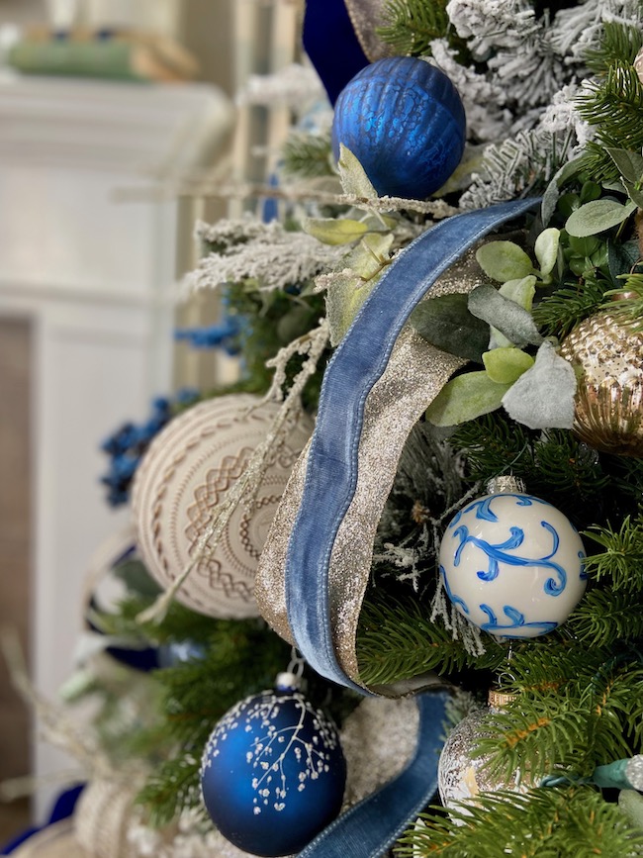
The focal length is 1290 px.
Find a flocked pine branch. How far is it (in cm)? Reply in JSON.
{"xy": [263, 260], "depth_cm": 82.4}
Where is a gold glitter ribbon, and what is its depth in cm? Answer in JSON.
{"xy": [368, 500], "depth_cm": 71.8}
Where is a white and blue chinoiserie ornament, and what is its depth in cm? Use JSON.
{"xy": [512, 562], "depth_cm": 70.3}
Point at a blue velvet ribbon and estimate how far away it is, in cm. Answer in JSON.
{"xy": [348, 421], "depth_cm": 71.0}
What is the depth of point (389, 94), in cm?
76.1
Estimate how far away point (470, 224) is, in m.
0.74
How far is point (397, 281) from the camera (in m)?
0.72
